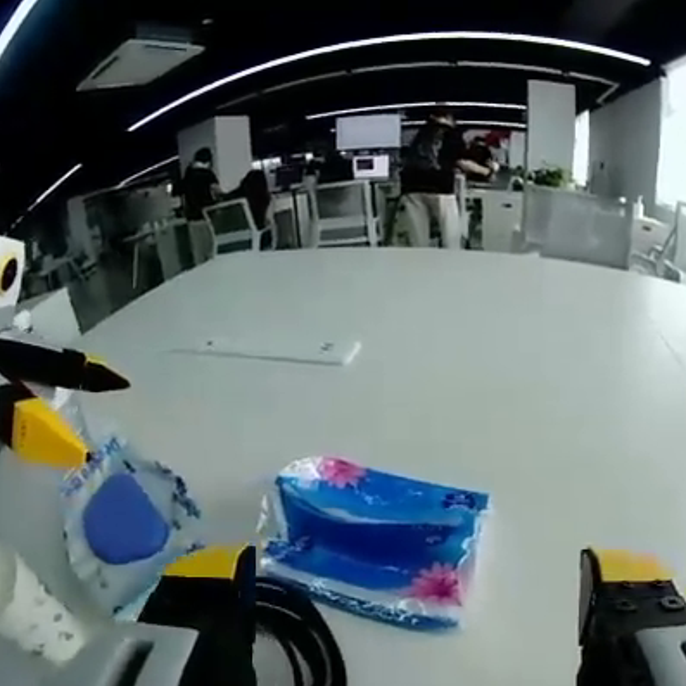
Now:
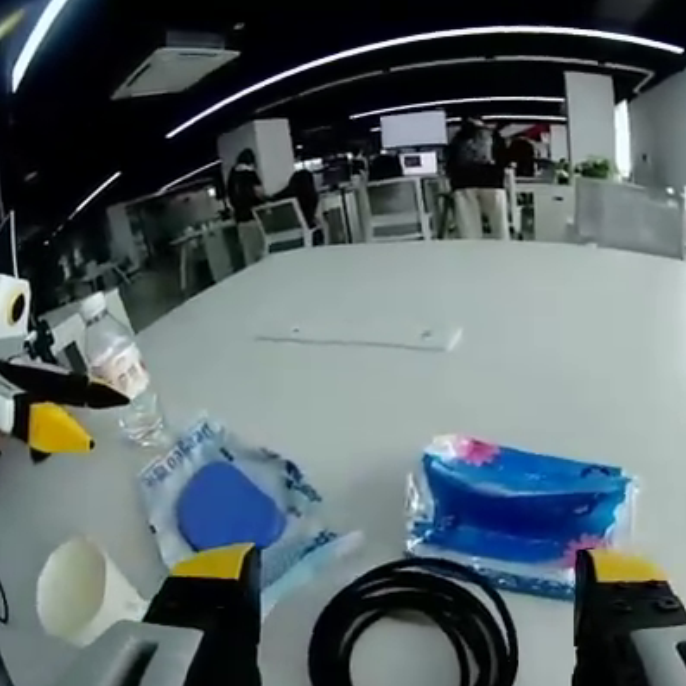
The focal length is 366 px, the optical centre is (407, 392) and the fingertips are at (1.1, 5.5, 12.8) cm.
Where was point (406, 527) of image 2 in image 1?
[262, 546]
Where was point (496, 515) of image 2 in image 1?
[348, 540]
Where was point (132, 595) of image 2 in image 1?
[38, 594]
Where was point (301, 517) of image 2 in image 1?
[180, 530]
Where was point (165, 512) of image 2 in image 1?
[75, 520]
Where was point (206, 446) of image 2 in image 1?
[113, 458]
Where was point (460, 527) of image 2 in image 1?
[314, 549]
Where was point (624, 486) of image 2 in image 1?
[472, 520]
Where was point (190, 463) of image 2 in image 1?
[100, 474]
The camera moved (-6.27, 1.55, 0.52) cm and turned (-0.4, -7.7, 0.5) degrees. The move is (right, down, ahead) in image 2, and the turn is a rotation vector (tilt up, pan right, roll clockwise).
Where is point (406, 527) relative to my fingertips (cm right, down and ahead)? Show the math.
Same point in image 1: (262, 546)
Lens distortion: too large to triangulate
Estimated depth ≈ 21.1 cm
Right of the camera ≈ -0.1 cm
Down from the camera ≈ 8.2 cm
Offset = (right, down, depth) - fingertips = (-0.1, 8.2, 21.1) - (1.1, 5.5, 12.8) = (-1.2, 2.7, 8.3) cm
Between the fingers? no
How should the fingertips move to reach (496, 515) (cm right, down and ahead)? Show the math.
Same point in image 1: (348, 540)
Lens distortion: too large to triangulate
Estimated depth ≈ 20.9 cm
Right of the camera ≈ 5.4 cm
Down from the camera ≈ 7.5 cm
Offset = (right, down, depth) - fingertips = (5.4, 7.5, 20.9) - (1.1, 5.5, 12.8) = (4.3, 2.0, 8.1) cm
Between the fingers? no
